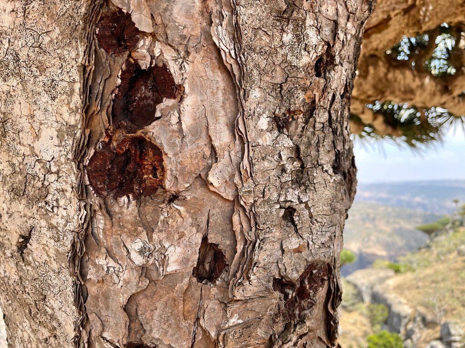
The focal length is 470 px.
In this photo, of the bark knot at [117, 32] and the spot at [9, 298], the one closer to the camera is the bark knot at [117, 32].
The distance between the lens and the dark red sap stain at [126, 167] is 26 in.
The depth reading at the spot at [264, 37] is 26 in.
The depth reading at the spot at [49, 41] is 25 in.
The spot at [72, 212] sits 26 in from the camera.
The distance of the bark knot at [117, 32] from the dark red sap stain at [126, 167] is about 7 in.
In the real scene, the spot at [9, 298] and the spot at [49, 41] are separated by 16 in, point to point.
